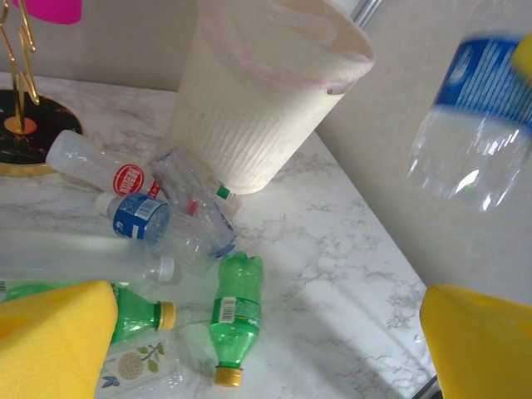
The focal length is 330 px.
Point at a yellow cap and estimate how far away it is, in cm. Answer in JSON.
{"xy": [226, 377], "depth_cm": 36.6}
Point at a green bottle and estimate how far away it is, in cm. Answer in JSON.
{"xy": [235, 323], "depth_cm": 38.2}
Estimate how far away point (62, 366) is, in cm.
7.1
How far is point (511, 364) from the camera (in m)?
0.06
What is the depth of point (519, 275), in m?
0.61
